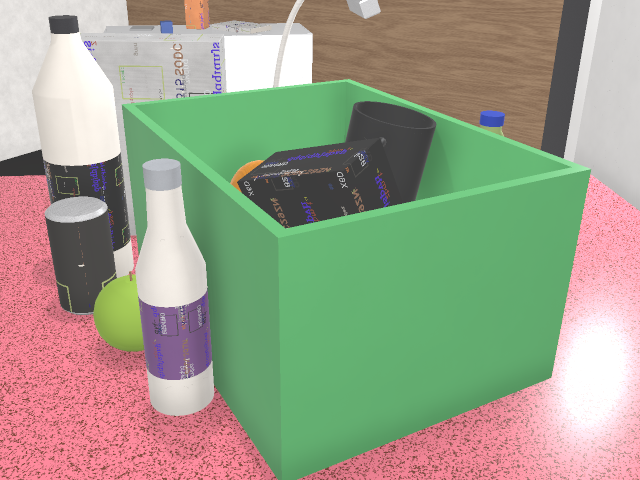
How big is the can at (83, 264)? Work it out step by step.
Real size ~ 13.3 cm
Edge pixels: (74, 197), (90, 314)
Size in pixels = sqrt((90 - 74)**2 + (314 - 197)**2) = 118 px
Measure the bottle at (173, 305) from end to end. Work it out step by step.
Real size ~ 23.5 cm
Edge pixels: (161, 159), (182, 415)
Size in pixels = sqrt((182 - 161)**2 + (415 - 159)**2) = 257 px
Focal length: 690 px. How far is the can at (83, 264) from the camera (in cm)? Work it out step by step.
Distance from the camera = focal length * real size / size in pixels = 690 * 13.3 / 118 = 77.8 cm
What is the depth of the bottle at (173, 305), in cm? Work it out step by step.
Distance from the camera = focal length * real size / size in pixels = 690 * 23.5 / 257 = 63.1 cm
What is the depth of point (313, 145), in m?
0.904
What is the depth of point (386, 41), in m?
3.591
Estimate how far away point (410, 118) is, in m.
0.769
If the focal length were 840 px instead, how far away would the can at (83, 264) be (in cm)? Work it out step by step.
Distance from the camera = focal length * real size / size in pixels = 840 * 13.3 / 118 = 94.7 cm
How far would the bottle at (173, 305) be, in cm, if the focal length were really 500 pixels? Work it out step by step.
Distance from the camera = focal length * real size / size in pixels = 500 * 23.5 / 257 = 45.7 cm
